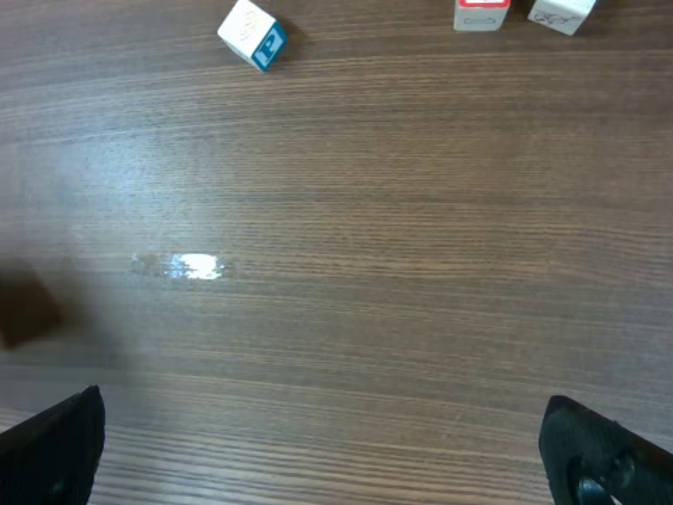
The z-distance from the camera to the point at <397, 310> is 0.32 m.
The depth of the point at <52, 227> is 0.36 m.
The distance from the camera to the point at <491, 298> is 0.31 m.
A string stretched from the point at <204, 264> to the point at <397, 310> would measure 0.15 m.
Relative to the camera, the point at <204, 264> sits at a depth of 0.34 m.
